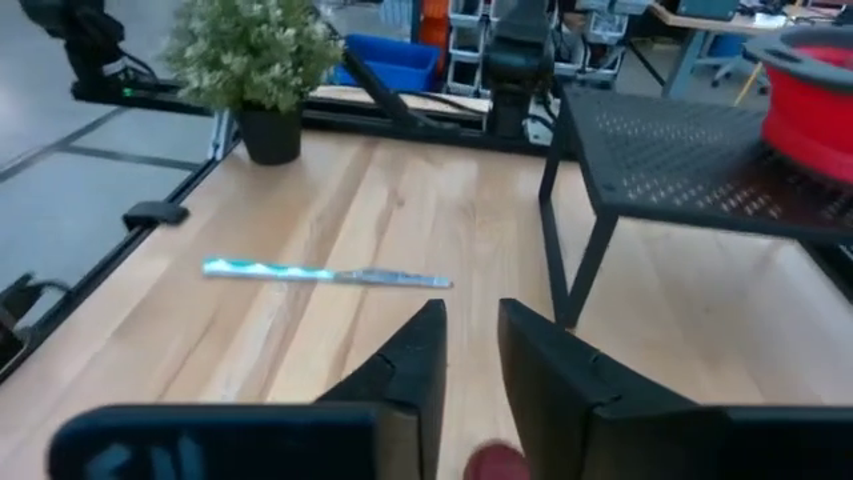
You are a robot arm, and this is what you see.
If this photo were printed across a two-page spread, which page would the bushy potted plant be on, left or right?
=> left
If you stood behind the camera looking the way it points, which hand would be on the side of the bushy potted plant: left or right?
=> left
